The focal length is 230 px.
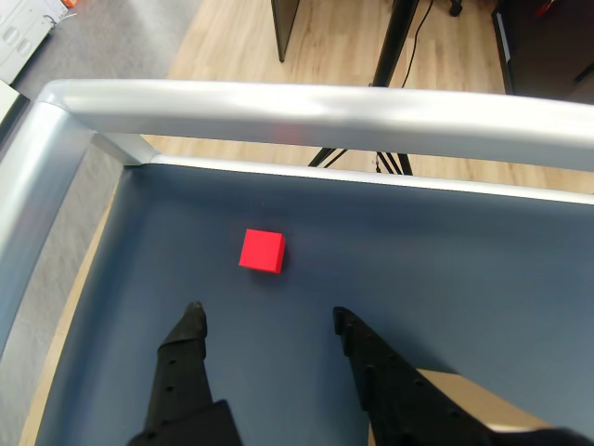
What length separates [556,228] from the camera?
6.26 inches

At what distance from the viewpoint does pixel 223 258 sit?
0.183 meters

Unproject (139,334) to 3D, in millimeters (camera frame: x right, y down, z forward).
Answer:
(-120, 89, 181)

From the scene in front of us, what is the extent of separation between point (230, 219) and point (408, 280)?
14.3cm

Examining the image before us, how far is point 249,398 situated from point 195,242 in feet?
0.403

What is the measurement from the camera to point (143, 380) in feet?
0.574

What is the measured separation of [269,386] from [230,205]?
139 millimetres

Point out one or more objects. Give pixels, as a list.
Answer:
- cube (262,252)

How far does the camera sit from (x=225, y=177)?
7.58 inches

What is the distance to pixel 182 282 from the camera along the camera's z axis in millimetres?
184

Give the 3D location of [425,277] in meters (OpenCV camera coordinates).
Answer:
(0.097, 0.039, 0.164)

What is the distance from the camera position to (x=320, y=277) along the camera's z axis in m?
0.172

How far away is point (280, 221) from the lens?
18.2cm

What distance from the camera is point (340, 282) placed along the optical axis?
0.559ft

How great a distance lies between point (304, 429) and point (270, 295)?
0.306 ft
